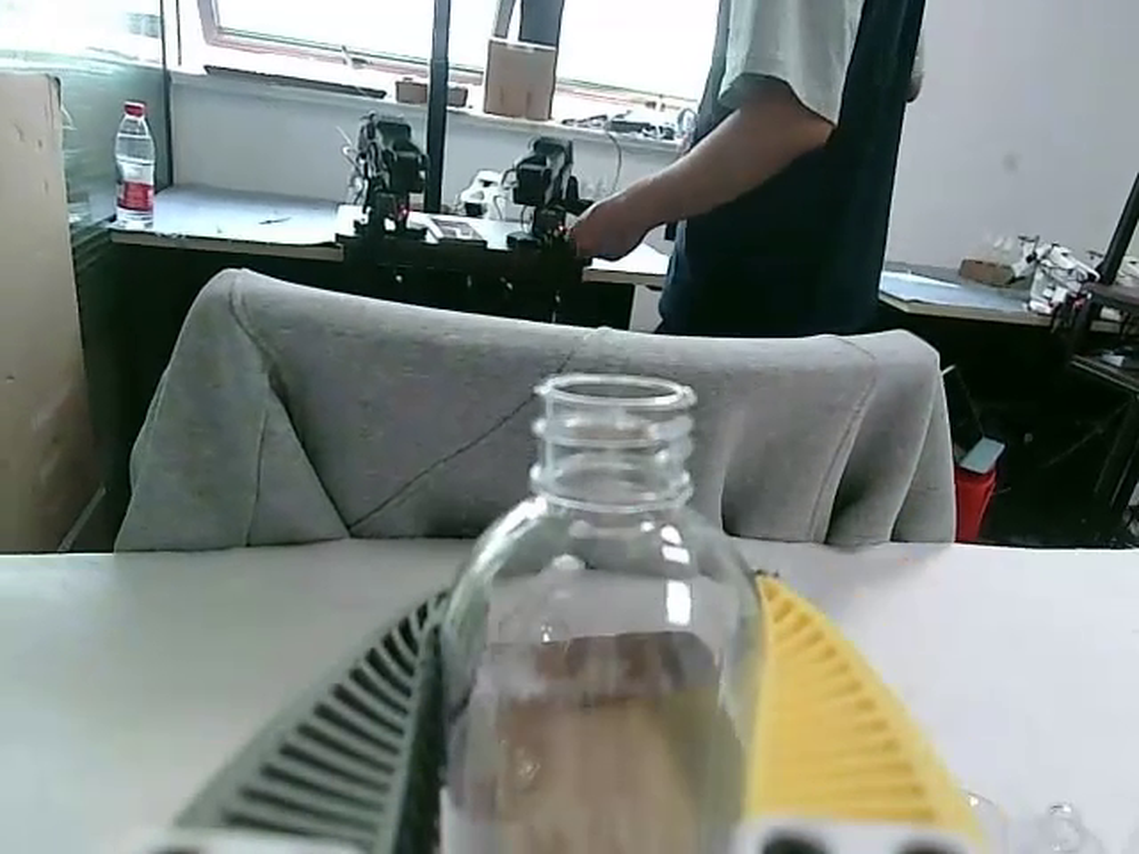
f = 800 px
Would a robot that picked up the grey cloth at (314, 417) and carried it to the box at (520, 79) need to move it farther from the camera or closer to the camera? Farther.
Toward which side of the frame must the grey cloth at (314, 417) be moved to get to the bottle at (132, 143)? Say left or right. Left.
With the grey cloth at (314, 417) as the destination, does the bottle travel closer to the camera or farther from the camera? Closer.
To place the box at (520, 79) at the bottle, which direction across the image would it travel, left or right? Left.
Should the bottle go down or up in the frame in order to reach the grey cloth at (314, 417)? Down.
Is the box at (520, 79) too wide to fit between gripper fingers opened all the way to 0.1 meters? Yes.
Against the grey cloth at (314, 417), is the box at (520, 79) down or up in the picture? Up.
